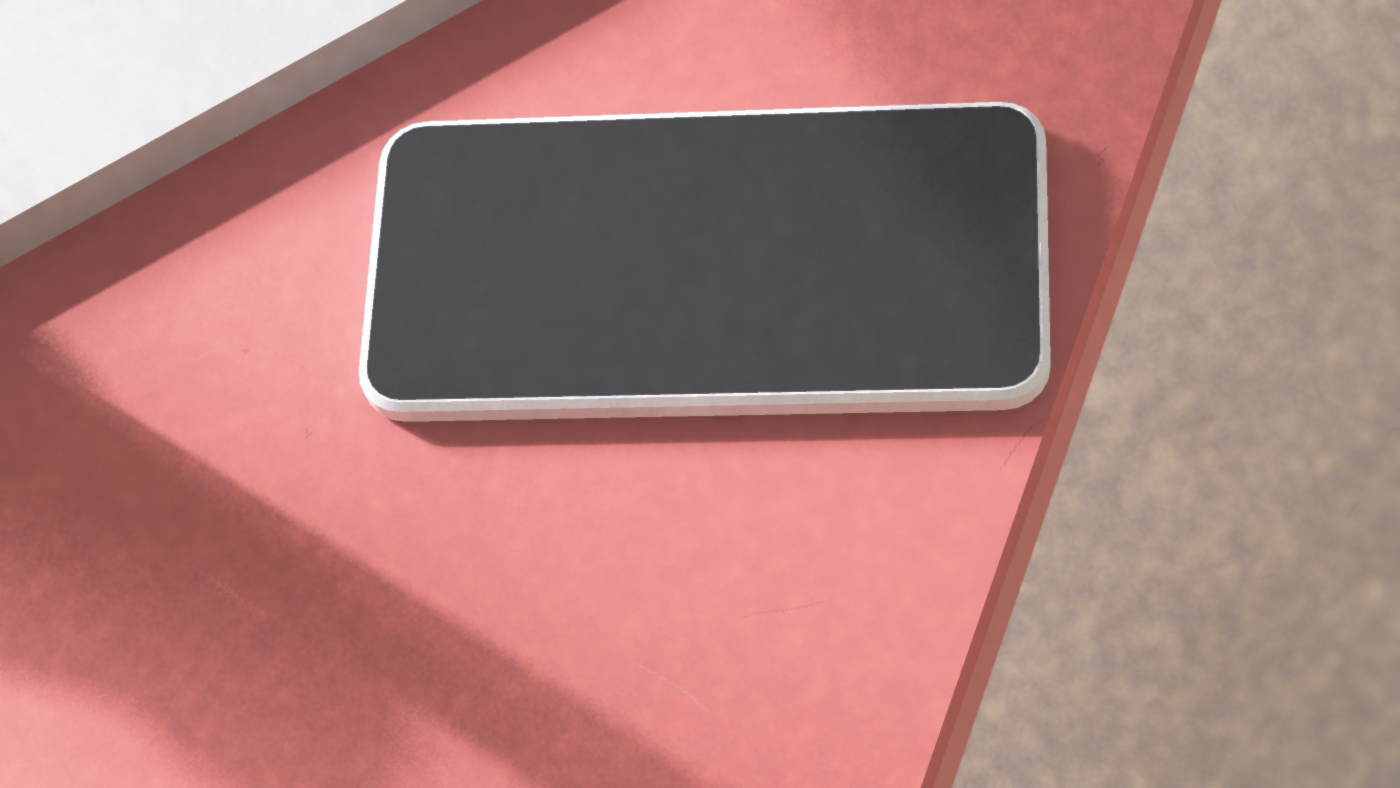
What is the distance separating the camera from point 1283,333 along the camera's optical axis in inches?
56.10

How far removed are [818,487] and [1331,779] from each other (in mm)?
858

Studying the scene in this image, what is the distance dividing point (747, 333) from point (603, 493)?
4.4 cm

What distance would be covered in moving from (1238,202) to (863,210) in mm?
952

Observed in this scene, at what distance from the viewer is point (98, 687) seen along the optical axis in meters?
0.535

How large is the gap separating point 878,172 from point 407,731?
0.151m

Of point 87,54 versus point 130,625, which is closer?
point 130,625

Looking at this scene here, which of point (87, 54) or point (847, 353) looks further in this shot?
point (87, 54)

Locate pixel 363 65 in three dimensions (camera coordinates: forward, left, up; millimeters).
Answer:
(589, 75, 73)

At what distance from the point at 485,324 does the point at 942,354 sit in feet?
0.312

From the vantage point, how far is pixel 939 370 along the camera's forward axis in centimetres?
53.1

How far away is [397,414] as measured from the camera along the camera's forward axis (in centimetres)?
54.7

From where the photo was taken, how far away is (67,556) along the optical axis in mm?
549

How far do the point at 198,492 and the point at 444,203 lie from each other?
0.080 metres

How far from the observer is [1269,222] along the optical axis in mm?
1454

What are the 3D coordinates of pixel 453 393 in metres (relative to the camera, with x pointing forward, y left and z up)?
(0.543, 0.051, 0.000)

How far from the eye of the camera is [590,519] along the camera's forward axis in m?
0.537

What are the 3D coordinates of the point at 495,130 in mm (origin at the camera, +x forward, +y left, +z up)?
(568, 44, 57)

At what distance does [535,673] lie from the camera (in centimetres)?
52.5

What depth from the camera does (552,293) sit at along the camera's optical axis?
55.0 cm
